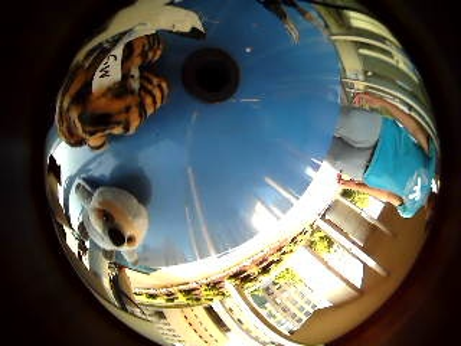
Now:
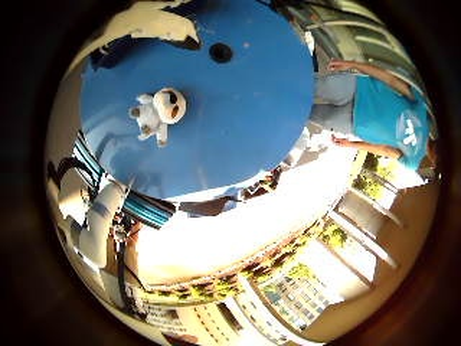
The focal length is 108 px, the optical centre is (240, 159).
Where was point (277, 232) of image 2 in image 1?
[264, 243]
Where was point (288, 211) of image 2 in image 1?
[277, 223]
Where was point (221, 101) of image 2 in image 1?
[211, 184]
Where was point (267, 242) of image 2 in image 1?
[254, 251]
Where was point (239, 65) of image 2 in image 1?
[253, 104]
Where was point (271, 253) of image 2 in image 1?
[258, 261]
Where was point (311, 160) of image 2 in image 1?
hidden
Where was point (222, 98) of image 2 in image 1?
[213, 178]
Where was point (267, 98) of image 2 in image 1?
[286, 159]
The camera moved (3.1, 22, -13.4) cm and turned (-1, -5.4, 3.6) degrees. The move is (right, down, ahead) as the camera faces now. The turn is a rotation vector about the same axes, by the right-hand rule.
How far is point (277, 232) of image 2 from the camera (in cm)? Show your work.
In image 1: (264, 243)
Lens distortion: too large to triangulate
Estimated depth ≈ 325.9 cm
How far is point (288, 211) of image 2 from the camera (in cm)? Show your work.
In image 1: (277, 223)
Lens distortion: too large to triangulate
Estimated depth ≈ 297.3 cm
